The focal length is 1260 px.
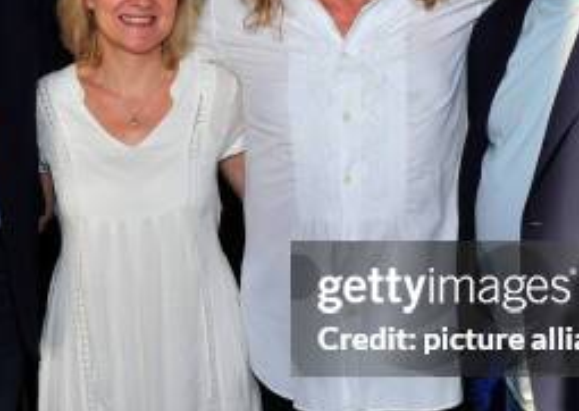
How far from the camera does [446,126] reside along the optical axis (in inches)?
94.2

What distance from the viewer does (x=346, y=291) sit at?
2386mm

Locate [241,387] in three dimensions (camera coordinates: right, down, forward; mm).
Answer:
(-89, 333, 2334)

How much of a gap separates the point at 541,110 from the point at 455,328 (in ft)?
1.70

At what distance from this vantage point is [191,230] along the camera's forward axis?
2276mm

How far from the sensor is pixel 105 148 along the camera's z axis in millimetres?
2271

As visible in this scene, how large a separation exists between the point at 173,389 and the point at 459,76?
2.61 ft

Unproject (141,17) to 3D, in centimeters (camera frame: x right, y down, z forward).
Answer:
(-27, -34, 227)

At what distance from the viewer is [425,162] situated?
2361 mm

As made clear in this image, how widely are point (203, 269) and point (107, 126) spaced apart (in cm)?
32

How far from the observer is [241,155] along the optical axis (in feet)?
8.10

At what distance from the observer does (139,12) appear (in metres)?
2.26

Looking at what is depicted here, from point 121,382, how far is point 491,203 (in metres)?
0.73

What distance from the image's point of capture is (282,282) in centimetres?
240

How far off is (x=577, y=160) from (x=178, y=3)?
2.65 ft

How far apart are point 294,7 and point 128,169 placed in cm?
45

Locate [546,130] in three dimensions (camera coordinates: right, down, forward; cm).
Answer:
(41, -12, 206)

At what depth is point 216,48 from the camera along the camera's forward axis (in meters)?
2.45
